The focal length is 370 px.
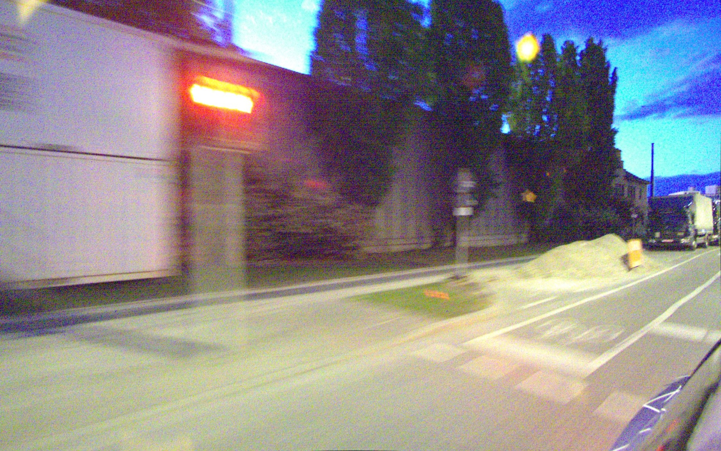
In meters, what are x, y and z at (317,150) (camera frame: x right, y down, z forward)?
(-1.74, -3.08, 16.89)

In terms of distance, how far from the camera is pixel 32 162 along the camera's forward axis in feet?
23.3

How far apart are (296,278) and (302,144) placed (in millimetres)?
8107

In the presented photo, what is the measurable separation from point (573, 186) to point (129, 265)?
35911 millimetres

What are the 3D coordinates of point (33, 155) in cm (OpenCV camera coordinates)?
(-614, -121, 710)

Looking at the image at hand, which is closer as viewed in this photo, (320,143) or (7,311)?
(7,311)

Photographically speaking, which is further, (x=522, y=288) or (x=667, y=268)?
(x=667, y=268)

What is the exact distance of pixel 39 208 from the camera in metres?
7.19

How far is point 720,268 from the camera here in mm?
12986

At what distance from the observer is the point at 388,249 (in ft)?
64.8

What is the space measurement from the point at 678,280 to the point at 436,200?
1295 centimetres

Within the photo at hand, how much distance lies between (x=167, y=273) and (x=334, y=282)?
494cm

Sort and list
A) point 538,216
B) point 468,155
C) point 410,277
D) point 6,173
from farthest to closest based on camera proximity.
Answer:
point 538,216 > point 468,155 > point 410,277 > point 6,173

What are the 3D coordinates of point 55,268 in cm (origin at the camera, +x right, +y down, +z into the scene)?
(-590, 90, 732)

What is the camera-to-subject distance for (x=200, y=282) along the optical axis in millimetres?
9166

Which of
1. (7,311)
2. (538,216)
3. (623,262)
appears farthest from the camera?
(538,216)

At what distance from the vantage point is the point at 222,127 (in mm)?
4069

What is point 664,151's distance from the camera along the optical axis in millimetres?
43636

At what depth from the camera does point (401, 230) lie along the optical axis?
20.3 meters

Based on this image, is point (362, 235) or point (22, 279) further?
point (362, 235)

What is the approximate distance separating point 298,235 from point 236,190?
2.83 metres

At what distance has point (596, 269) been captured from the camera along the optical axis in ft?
38.8

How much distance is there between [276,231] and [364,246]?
6.47 m
